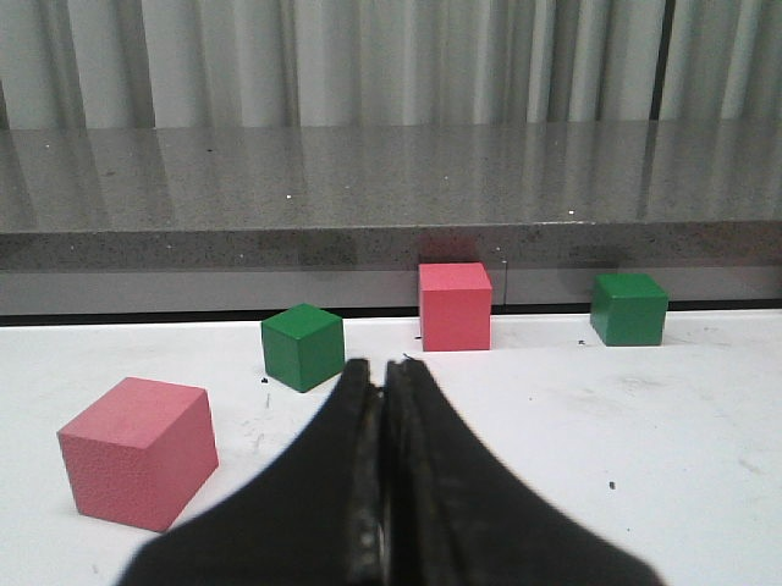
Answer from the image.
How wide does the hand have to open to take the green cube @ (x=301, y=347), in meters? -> About 0.065 m, judging by the image.
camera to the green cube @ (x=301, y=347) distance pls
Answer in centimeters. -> Maybe 46.0 cm.
